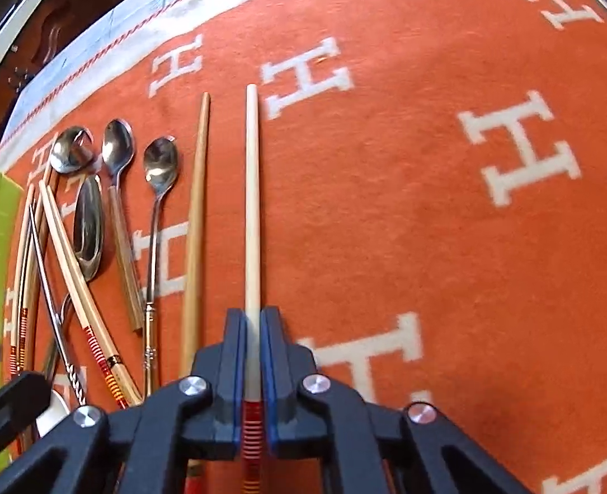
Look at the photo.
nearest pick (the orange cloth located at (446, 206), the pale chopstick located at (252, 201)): The orange cloth.
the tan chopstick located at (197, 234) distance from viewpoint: 6.1 inches.
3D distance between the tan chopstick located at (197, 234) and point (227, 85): 3.7 inches.
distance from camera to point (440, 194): 4.9 inches.
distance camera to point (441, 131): 5.2 inches.
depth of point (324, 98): 6.1 inches.
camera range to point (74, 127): 8.8 inches.
